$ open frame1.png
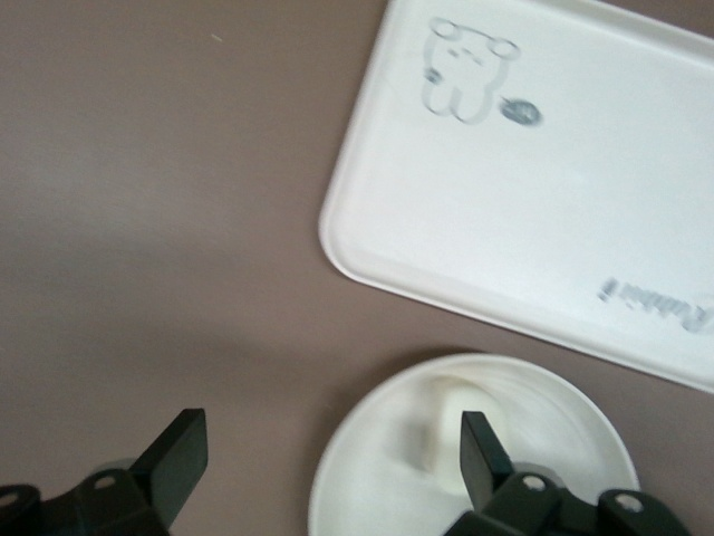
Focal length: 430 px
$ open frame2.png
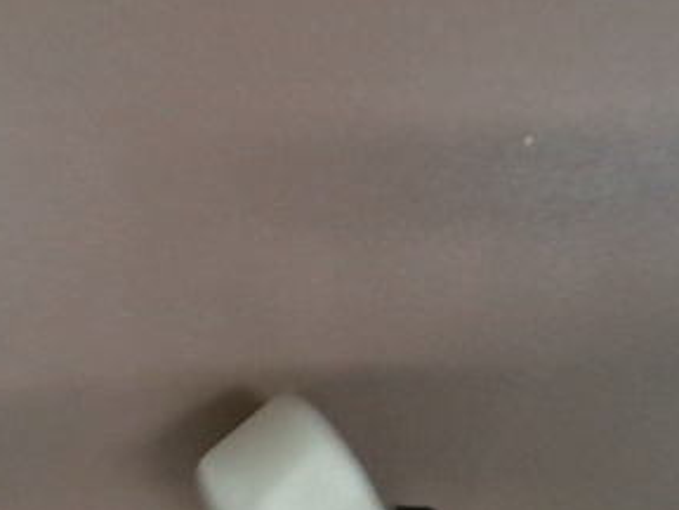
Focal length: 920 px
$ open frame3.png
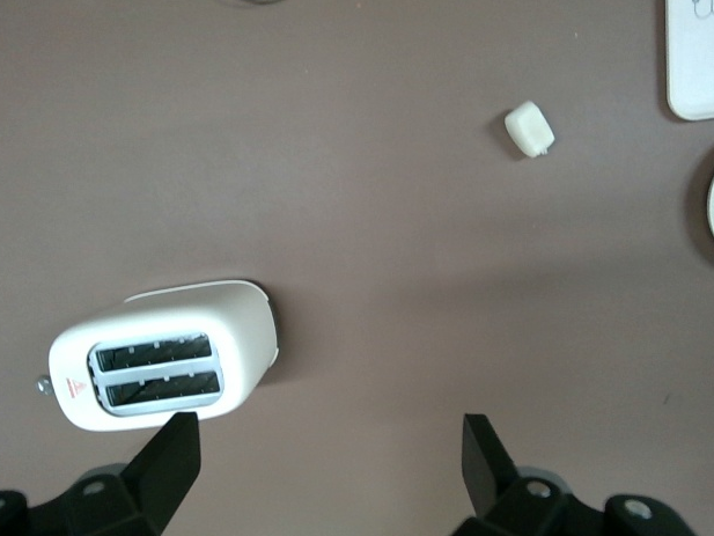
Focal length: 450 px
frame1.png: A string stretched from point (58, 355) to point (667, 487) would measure forty centimetres.
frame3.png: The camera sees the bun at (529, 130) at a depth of fifty-six centimetres.
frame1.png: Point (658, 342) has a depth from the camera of twenty-eight centimetres.
